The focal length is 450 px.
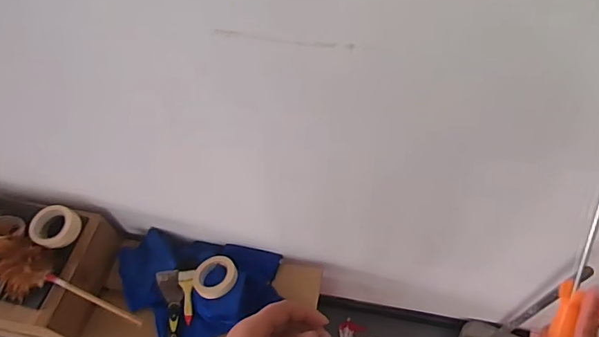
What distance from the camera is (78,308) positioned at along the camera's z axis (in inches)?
48.45

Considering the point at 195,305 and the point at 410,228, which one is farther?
the point at 195,305

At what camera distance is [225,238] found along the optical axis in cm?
132.3

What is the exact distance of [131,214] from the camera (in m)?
1.358

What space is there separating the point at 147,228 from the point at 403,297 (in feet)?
2.599

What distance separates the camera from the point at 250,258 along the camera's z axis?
1291mm

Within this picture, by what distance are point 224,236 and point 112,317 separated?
39.1 cm

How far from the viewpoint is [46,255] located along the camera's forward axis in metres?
1.190

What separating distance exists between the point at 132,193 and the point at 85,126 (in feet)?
0.739

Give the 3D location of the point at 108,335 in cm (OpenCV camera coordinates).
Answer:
(-54.0, 47.3, 127.1)

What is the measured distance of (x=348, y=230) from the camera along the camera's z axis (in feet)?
3.757

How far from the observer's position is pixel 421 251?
107.7 cm

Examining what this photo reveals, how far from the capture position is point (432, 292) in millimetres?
1194

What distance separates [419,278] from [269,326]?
839 mm

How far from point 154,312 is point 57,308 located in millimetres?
240

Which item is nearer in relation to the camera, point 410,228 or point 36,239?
point 410,228

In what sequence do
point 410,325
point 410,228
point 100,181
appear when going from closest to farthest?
1. point 410,228
2. point 100,181
3. point 410,325

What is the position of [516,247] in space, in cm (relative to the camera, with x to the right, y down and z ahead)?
(45.0, 16.4, 91.5)

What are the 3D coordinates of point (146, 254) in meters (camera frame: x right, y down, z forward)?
(-0.447, 0.257, 1.332)

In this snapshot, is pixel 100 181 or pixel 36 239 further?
pixel 100 181

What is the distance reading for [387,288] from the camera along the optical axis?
131.0 cm

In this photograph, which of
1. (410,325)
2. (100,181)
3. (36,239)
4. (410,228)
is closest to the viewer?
(410,228)

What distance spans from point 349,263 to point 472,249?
34.4cm
